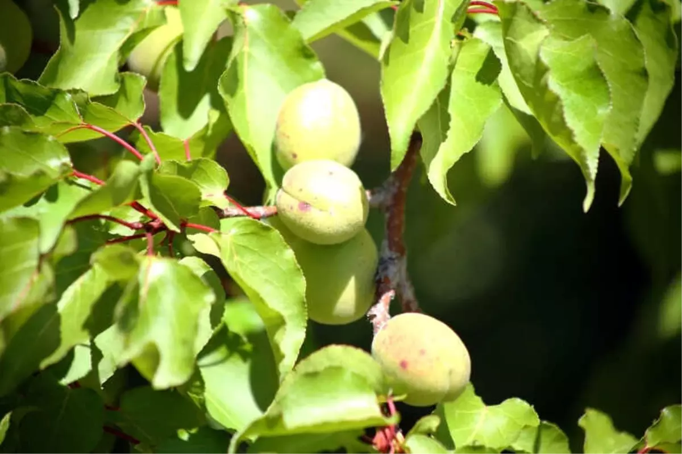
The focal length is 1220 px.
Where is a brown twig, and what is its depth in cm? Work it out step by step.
Location: (394, 242)
Endpoints: (378, 331), (415, 132)
Apparent size = √((415 − 378)² + (331 − 132)²) = 202 px
Actual size ≈ 8.7 cm
Distance from the camera = focal length × actual size / apparent size = 1220 × 8.7 / 202 = 52.5 cm
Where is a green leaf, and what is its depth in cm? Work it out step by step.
Location: (460, 112)
Endpoints: (433, 187), (486, 45)
Apparent size = √((486 − 433)² + (187 − 45)²) = 152 px
Actual size ≈ 5.9 cm
Distance from the camera = focal length × actual size / apparent size = 1220 × 5.9 / 152 = 47.4 cm
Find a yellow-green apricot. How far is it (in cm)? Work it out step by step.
Location: (335, 275)
Endpoints: (275, 218), (362, 314)
Apparent size = √((362 − 275)² + (314 − 218)²) = 130 px
Actual size ≈ 5.4 cm
Distance from the camera = focal length × actual size / apparent size = 1220 × 5.4 / 130 = 50.7 cm
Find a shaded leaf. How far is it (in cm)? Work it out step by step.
Location: (260, 78)
Endpoints: (268, 185), (270, 5)
Apparent size = √((270 − 268)² + (185 − 5)²) = 180 px
Actual size ≈ 7.7 cm
Distance from the camera = focal length × actual size / apparent size = 1220 × 7.7 / 180 = 52.2 cm
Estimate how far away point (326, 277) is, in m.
0.51
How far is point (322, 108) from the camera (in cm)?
51.0
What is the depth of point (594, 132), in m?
0.45
